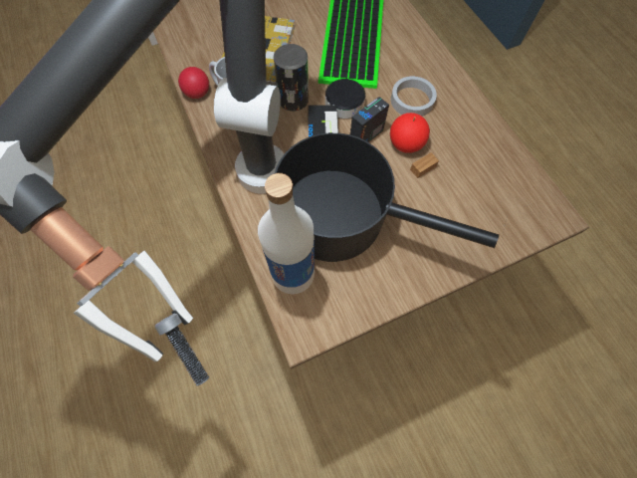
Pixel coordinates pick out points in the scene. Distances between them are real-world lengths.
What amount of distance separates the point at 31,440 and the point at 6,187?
1257 millimetres

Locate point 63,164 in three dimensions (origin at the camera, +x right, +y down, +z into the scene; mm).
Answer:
(-1074, -312, 1691)

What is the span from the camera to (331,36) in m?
0.930

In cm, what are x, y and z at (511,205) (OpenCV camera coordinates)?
(37.1, -6.4, 77.4)

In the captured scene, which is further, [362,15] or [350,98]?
[362,15]

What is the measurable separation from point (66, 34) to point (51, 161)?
140mm

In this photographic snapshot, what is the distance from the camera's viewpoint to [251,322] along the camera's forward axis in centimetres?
143.0

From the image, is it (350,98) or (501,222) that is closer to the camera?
(501,222)

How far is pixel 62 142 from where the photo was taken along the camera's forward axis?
1.736 m

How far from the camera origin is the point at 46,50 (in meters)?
1.954

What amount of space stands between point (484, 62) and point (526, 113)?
0.338 m

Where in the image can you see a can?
(292,76)

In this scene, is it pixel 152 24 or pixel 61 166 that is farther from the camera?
pixel 61 166

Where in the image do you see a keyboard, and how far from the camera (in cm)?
(352, 42), 92.7 cm

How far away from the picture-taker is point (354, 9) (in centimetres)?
96.7

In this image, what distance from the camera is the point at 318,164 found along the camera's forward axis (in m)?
0.775

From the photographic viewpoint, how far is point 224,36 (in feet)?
1.765

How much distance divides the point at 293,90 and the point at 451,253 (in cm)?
44.2

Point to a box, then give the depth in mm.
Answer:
(370, 119), 760 mm

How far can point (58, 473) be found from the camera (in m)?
1.241
